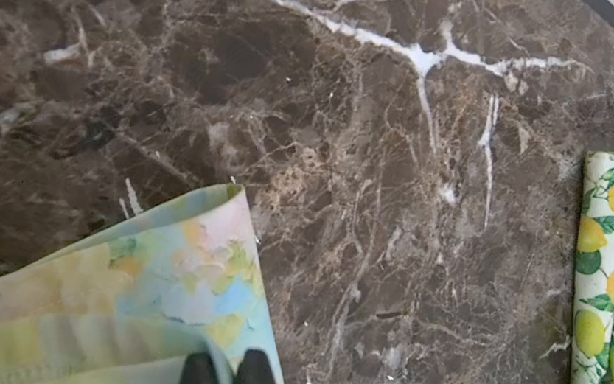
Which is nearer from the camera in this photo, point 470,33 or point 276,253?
point 276,253

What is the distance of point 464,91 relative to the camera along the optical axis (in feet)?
0.921

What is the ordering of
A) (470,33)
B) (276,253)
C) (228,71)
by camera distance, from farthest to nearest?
(470,33)
(276,253)
(228,71)

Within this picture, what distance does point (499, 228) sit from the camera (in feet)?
1.024

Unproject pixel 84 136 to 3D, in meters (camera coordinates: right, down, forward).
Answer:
(-0.070, -0.016, 0.146)

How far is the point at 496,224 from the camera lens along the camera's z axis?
309 millimetres

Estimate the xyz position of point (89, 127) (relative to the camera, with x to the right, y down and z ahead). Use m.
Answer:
(-0.069, -0.019, 0.147)

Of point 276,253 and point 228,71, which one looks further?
point 276,253

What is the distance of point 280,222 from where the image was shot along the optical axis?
203 mm

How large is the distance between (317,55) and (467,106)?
0.365 feet

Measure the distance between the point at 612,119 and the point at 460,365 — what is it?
0.747 ft

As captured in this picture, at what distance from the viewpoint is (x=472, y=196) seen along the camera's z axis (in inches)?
11.49

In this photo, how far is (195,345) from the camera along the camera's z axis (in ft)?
0.471

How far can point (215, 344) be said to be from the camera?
15.4cm

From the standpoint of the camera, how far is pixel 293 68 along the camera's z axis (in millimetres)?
200

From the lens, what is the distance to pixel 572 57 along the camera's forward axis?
36.0 cm

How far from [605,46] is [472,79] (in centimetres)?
17.3

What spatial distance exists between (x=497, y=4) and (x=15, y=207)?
0.274 metres

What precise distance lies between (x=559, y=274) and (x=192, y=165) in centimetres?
27.9

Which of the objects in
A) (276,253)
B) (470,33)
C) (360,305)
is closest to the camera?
(276,253)

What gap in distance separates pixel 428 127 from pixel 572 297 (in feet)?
0.599

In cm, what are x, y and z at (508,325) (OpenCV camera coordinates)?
(11.1, 6.7, 32.4)
